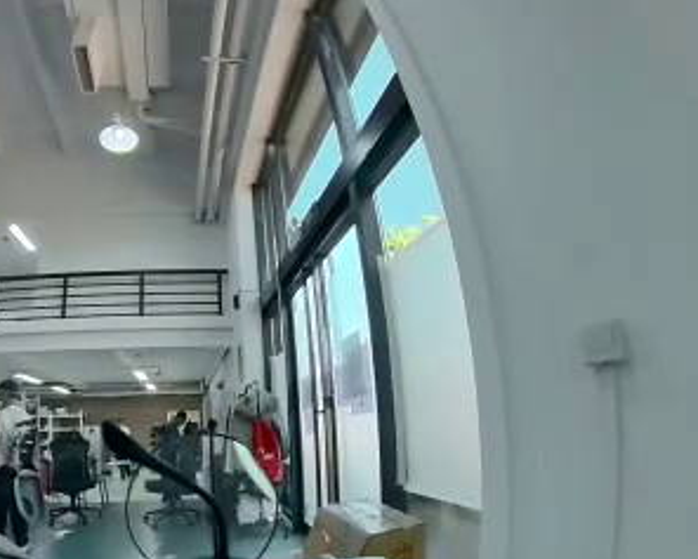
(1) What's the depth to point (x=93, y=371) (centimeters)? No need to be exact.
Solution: 434 centimeters.
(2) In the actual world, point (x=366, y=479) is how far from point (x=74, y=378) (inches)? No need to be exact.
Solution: 191 inches.
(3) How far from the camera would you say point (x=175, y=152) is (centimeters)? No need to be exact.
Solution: 520 centimeters.
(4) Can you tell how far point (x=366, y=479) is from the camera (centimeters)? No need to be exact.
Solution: 203 centimeters.
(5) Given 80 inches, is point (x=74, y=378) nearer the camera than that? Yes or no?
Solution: No.
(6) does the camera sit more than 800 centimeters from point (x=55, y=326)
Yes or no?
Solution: No.
